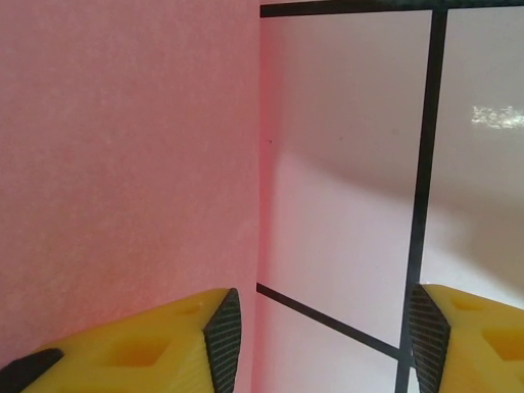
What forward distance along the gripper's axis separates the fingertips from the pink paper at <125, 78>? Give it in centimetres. 1.3
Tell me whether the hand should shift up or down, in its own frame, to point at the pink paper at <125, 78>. up
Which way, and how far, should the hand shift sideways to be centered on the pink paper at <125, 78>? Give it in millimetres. 41 to the left
